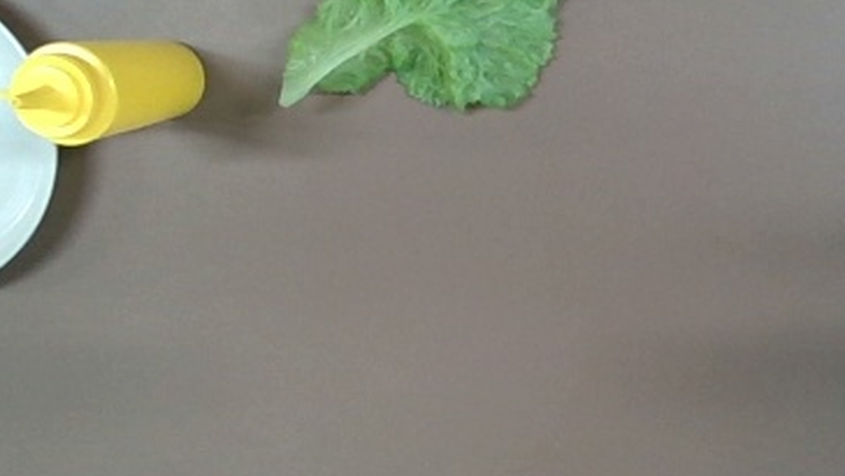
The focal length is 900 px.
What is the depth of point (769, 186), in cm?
56.3
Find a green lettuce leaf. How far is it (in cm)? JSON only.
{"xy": [458, 15], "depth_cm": 52.4}
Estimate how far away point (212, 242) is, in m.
0.568
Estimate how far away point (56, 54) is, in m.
0.405
